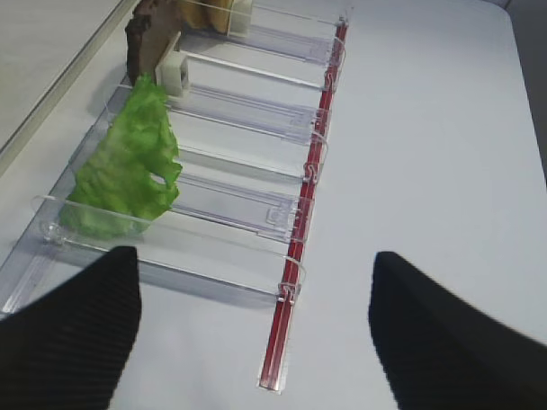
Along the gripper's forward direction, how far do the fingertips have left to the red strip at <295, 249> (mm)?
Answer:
Approximately 176 millimeters.
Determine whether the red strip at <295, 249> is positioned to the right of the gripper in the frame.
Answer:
Yep.
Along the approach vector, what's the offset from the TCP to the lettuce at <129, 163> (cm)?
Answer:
Approximately 16.0 centimeters.
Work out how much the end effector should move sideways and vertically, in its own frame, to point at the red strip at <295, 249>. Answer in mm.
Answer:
Right 26 millimeters; down 97 millimeters.
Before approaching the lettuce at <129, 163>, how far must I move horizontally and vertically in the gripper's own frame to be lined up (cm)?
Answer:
Left 8.3 centimeters; down 2.4 centimeters.
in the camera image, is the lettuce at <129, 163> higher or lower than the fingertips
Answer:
Higher.
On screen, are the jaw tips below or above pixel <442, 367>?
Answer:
Above.
